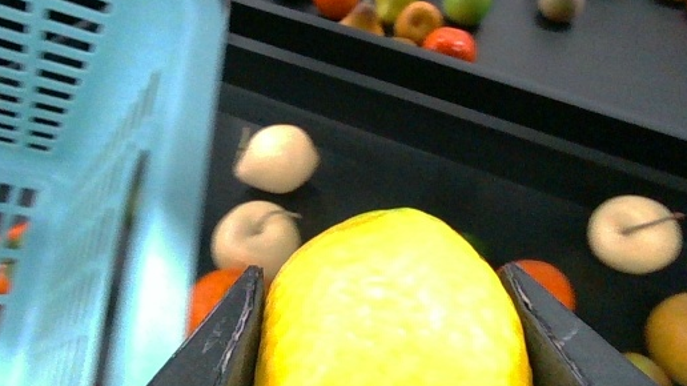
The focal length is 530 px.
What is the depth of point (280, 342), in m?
0.08
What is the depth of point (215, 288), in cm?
43.1
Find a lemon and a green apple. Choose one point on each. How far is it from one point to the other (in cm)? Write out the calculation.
Lemon: at (394, 374), depth ≈ 7.4 cm
Green apple: at (465, 1), depth ≈ 91.2 cm
Gap across the image ≈ 38.3 cm
Depth gap = 91.2 − 7.4 = 83.8 cm
Distance = √(gap across the image² + depth gap²) = √(38.3² + 83.8²) = 92.1 cm
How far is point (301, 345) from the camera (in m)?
0.08
